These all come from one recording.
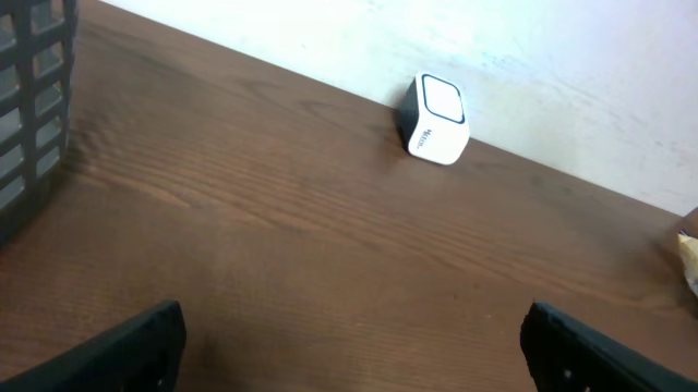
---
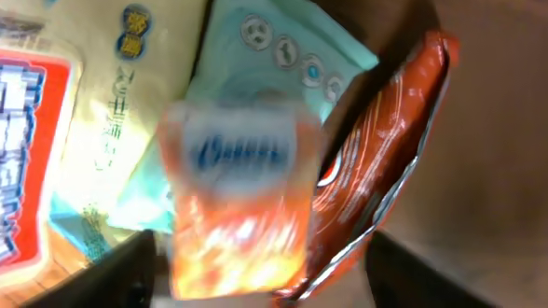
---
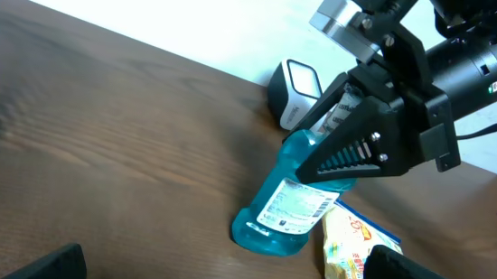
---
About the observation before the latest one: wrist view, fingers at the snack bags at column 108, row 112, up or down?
up
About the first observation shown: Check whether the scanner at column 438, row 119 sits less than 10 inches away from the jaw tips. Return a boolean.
false
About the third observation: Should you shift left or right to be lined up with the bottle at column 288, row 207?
right
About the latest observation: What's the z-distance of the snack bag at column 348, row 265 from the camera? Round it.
12 inches
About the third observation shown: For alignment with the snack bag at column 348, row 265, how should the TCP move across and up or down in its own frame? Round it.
right: 5 inches, down: 6 inches
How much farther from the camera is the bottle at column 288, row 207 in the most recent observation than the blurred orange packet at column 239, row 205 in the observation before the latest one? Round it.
6 inches
